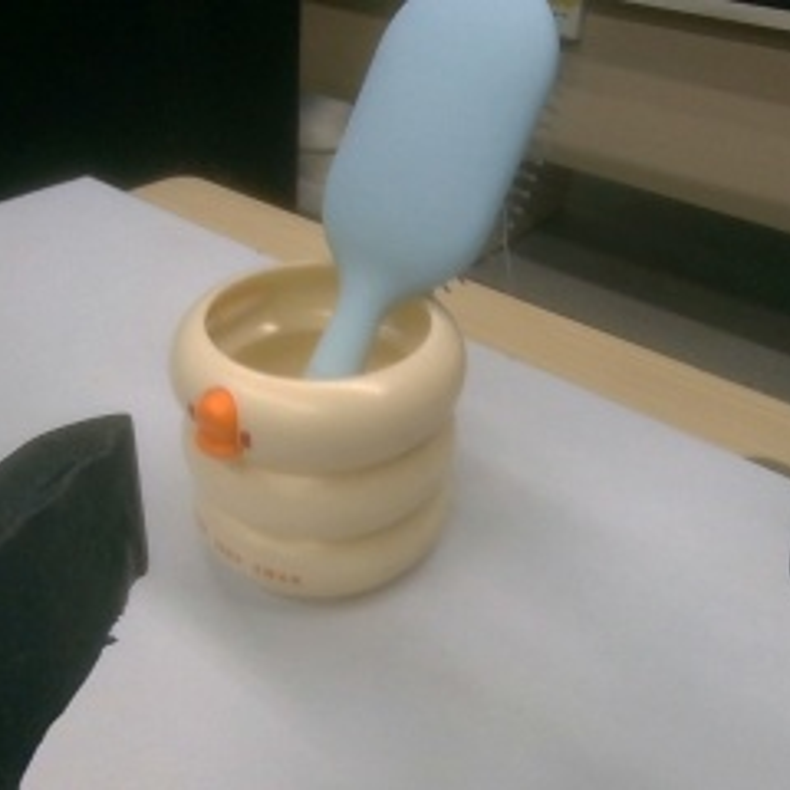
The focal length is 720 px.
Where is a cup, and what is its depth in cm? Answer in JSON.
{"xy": [317, 472], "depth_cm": 23.0}
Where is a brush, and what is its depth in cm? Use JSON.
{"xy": [442, 149], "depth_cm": 23.9}
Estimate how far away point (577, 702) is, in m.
0.251
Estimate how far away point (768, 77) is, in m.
1.374
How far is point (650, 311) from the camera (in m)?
1.824
